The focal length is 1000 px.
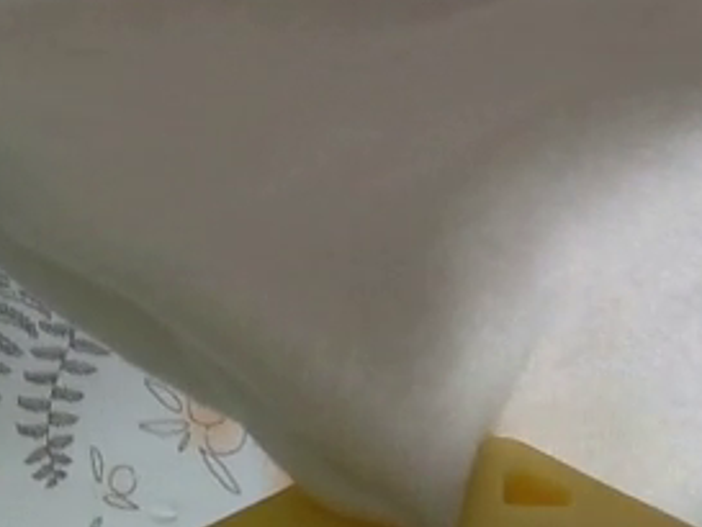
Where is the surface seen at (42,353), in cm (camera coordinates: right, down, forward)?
(-6.3, 1.8, 21.5)

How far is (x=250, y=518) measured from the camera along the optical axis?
80 mm

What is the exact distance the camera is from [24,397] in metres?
0.213

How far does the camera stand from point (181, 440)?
22.7 centimetres

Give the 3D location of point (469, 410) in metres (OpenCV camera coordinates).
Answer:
(0.010, 0.012, 0.088)

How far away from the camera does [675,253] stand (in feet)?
0.348

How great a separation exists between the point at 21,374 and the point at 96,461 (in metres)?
0.024

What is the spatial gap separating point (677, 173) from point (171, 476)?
5.83 inches

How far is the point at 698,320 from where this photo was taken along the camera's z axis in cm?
10.7

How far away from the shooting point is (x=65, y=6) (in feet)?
0.632

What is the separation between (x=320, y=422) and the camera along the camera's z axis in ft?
0.293

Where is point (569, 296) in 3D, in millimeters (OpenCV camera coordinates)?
(21, 3, 98)

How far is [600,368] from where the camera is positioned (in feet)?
0.328

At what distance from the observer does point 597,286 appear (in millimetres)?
100
